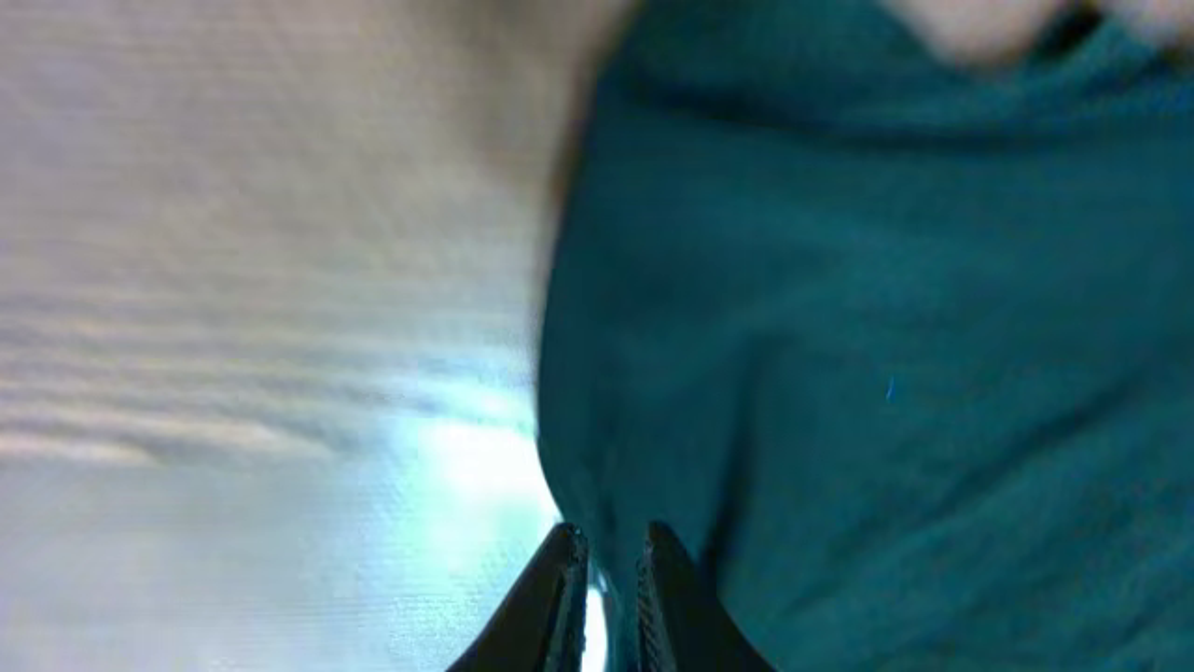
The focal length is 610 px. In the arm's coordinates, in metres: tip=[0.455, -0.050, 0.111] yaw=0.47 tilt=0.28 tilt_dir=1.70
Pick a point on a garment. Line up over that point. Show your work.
Garment: pixel (868, 370)
Going straight down, the gripper lands at: (566, 367)
Offset right in the picture ≈ 0.112 m
Offset up in the picture ≈ -0.003 m
Picture right, in the arm's axes = (cos(yaw), sin(yaw)) = (cos(0.47), sin(0.47)) = (0.892, 0.453)
Picture up, in the arm's axes = (-sin(yaw), cos(yaw)) = (-0.453, 0.892)
Move = offset right · picture right + offset up · picture up = 0.112 · (0.892, 0.453) + (-0.003) · (-0.453, 0.892) = (0.101, 0.048) m
New position = tip + move = (0.455, -0.050) + (0.101, 0.048) = (0.556, -0.002) m
Distance to move = √(0.101² + 0.048²) = 0.112 m
Lined up before moving (within 0.02 m)? 0.112 ≥ 0.02, so no
